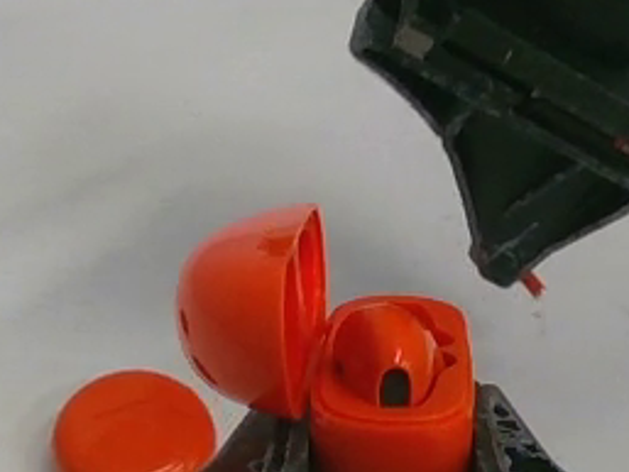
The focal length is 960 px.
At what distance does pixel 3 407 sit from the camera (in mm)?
315

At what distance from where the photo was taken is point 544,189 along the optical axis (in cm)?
30.0

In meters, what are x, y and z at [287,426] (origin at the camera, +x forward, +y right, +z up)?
(0.121, -0.003, -0.024)

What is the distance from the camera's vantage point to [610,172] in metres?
0.277

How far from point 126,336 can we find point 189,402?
0.050 meters

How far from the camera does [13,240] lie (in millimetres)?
371

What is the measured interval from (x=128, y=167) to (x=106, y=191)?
19 mm

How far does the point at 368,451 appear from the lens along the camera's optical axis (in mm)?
110

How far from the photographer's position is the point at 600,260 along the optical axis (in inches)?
16.45

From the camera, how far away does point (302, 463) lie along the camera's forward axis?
11.0 centimetres

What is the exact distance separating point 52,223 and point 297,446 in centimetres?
28.6

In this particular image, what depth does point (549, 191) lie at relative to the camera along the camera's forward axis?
0.994 ft

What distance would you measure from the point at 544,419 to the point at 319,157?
16.2cm

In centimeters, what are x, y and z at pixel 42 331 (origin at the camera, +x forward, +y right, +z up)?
(34.1, -9.4, -3.4)

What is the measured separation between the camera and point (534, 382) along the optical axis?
14.09 inches

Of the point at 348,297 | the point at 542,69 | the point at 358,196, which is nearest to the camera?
the point at 542,69

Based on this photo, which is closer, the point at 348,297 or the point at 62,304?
the point at 62,304

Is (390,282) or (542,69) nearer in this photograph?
(542,69)

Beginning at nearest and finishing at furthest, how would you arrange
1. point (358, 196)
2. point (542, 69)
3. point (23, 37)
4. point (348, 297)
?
1. point (542, 69)
2. point (348, 297)
3. point (358, 196)
4. point (23, 37)

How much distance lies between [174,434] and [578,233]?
0.143 m

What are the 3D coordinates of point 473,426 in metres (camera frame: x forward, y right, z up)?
(0.119, 0.020, -0.024)

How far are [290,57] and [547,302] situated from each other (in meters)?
0.191
